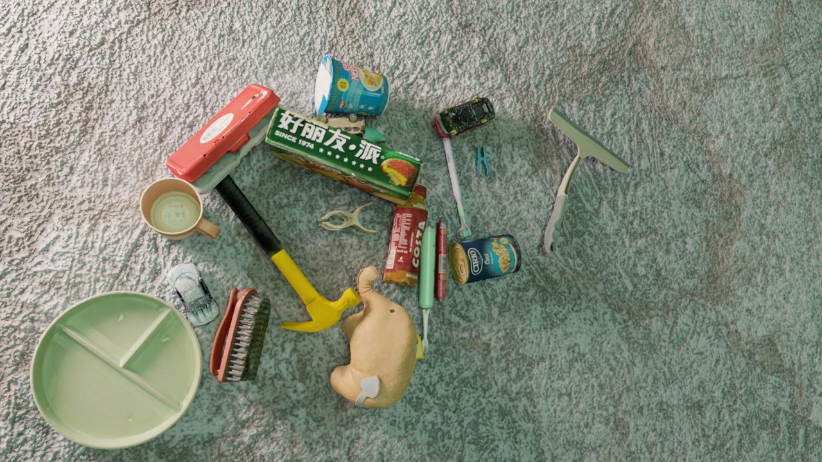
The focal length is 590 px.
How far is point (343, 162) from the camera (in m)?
0.913
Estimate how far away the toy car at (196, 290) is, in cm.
91.5
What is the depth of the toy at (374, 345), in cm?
96.1
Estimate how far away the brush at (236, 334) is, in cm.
91.6
